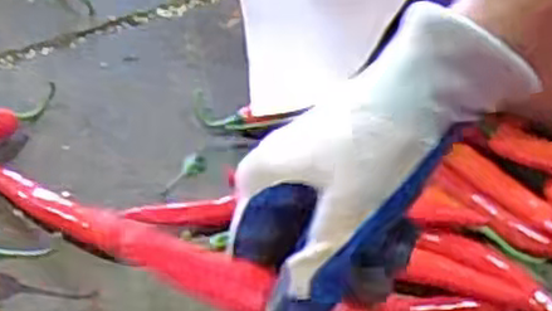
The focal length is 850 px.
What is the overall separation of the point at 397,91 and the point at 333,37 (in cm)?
22.1

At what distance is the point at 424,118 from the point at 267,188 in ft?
0.228

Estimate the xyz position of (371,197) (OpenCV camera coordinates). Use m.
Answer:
(0.037, 0.016, 0.338)

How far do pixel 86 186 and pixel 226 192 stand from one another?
0.093 m

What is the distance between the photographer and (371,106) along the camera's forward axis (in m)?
0.348

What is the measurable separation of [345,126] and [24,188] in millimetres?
250

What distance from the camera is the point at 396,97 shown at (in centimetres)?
34.5

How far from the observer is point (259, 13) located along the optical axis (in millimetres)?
633

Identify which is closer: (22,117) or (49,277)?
(49,277)

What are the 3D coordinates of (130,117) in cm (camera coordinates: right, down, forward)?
(-10.0, -2.6, 58.2)

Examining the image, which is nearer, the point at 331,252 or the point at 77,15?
the point at 331,252

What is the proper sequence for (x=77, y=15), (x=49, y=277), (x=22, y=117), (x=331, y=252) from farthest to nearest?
(x=77, y=15) > (x=22, y=117) > (x=49, y=277) > (x=331, y=252)

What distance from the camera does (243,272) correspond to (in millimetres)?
369

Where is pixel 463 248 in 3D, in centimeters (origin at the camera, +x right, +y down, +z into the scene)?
(10.8, 5.4, 51.0)

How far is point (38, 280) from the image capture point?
0.485 m

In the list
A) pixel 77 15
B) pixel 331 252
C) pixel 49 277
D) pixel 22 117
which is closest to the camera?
pixel 331 252

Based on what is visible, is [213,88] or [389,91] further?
[213,88]

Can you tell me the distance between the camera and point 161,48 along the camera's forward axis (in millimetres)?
626

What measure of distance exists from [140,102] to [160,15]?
0.097 meters

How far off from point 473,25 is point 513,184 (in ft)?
0.728

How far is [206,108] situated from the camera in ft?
1.923

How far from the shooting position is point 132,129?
22.75 inches

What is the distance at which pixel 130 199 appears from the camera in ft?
1.771
